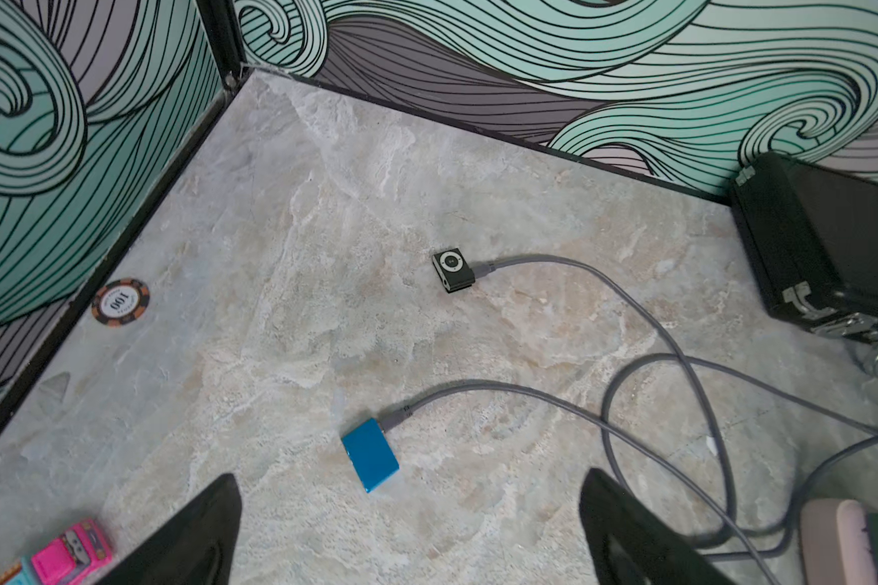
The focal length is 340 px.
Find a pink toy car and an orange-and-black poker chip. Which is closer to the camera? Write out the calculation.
Pink toy car: at (72, 551), depth ≈ 20.2 cm
Orange-and-black poker chip: at (121, 302), depth ≈ 28.9 cm
Comparison: 20.2 < 28.9
Closer: pink toy car
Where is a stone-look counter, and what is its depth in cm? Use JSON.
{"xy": [300, 216], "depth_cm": 35.1}
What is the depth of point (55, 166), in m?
0.28
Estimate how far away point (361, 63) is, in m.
0.44
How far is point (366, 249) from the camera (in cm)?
34.4
